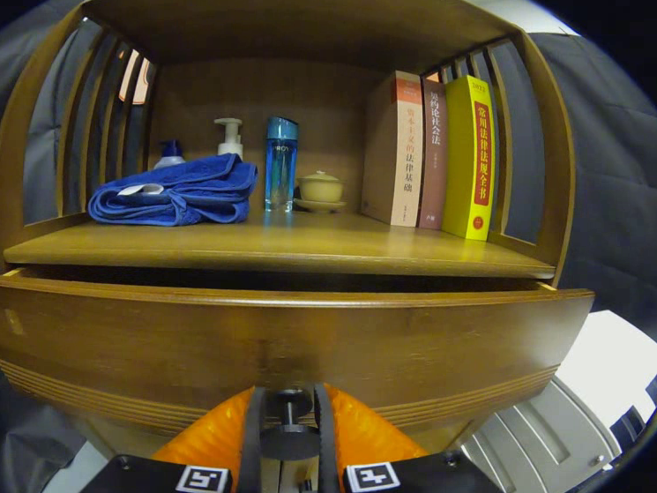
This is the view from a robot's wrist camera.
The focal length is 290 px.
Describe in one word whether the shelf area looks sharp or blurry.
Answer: Sharp
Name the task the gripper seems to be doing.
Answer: Opening or closing a drawer
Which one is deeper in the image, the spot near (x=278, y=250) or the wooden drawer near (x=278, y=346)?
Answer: spot near (x=278, y=250)
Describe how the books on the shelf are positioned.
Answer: The books are standing upright side by side.
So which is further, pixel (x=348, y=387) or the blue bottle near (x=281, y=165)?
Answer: blue bottle near (x=281, y=165)
